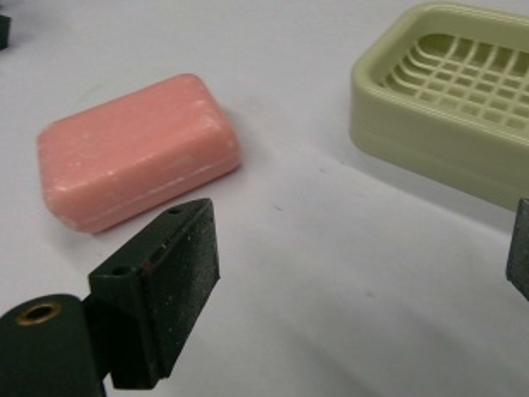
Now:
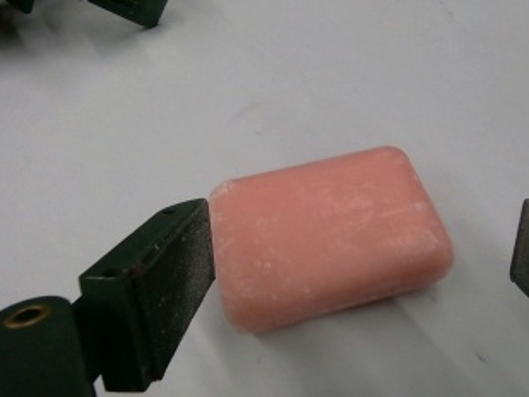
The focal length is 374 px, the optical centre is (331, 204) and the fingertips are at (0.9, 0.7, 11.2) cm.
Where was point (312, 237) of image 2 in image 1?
[114, 139]
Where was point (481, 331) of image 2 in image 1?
[278, 192]
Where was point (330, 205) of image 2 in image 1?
[130, 117]
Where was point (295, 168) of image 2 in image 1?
[106, 103]
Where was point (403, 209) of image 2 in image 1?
[188, 107]
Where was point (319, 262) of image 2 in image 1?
[119, 154]
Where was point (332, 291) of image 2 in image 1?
[133, 172]
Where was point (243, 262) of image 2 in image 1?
[58, 167]
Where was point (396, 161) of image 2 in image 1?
[187, 80]
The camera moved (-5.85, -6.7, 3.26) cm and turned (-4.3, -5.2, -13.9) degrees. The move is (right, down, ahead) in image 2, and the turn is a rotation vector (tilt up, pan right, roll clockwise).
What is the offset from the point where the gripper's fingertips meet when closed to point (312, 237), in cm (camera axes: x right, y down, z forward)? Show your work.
Same point in image 1: (114, 139)
Lens distortion: small
With the camera's turn undone = (114, 139) rotated by (4.3, 5.2, 13.9) degrees = (177, 68)
Disparity in y = 68 − 237 = -169 px
Pixels from centre = 68 − 204 = -136 px
Depth = (focal length × move down − pixels from centre × move ahead) / disparity = (374 × (-6.7) − (-136) × 3.26) / (-169) = (-2505.8 − (-443.36)) / (-169) = -2062.44 / (-169) = 12.2 cm
Right of the camera = (x − centre x) × depth / focal length = (312 − 331) × 12.2 / 374 = -0.6 cm
Down from the camera = (y − centre y) × depth / focal length = (237 − 204) × 12.2 / 374 = 1.1 cm
Offset = (right, down, depth) − fingertips = (-0.6, 1.1, 12.2) − (0.9, 0.7, 11.2) = (-1.5, 0.4, 1.0) cm
Is that point where the fingertips would close? maybe
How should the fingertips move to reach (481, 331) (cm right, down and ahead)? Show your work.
Same point in image 1: (278, 192)
Lens distortion: small
With the camera's turn undone = (278, 192) rotated by (4.3, 5.2, 13.9) degrees = (320, 156)
Disparity in y = 156 − 331 = -175 px
Pixels from centre = 156 − 204 = -48 px
Depth = (focal length × move down − pixels from centre × move ahead) / disparity = (374 × (-6.7) − (-48) × 3.26) / (-175) = (-2505.8 − (-156.48)) / (-175) = -2349.32 / (-175) = 13.4 cm
Right of the camera = (x − centre x) × depth / focal length = (481 − 331) × 13.4 / 374 = 5.4 cm
Down from the camera = (y − centre y) × depth / focal length = (331 − 204) × 13.4 / 374 = 4.6 cm
Offset = (right, down, depth) − fingertips = (5.4, 4.6, 13.4) − (0.9, 0.7, 11.2) = (4.5, 3.9, 2.2) cm
Is that point where the fingertips would close? no
